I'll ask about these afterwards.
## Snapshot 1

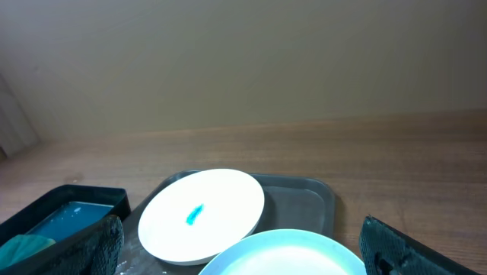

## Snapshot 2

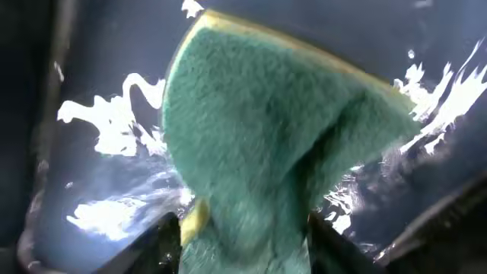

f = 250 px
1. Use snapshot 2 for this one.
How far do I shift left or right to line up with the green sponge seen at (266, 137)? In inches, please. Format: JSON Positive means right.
{"right_in": 0.3}
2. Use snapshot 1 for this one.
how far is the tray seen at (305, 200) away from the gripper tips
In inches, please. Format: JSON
{"result_in": 11.4}
